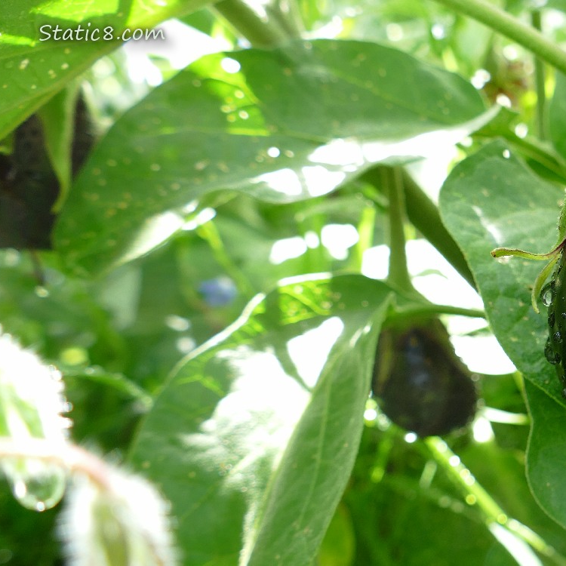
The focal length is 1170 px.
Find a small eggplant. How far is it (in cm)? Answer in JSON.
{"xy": [422, 380], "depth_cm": 41.2}
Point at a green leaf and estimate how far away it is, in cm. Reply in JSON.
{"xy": [256, 137], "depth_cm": 38.8}
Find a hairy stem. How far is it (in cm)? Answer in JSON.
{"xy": [397, 230], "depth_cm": 41.9}
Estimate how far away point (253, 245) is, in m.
0.605
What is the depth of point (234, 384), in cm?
36.8
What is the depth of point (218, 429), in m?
0.361
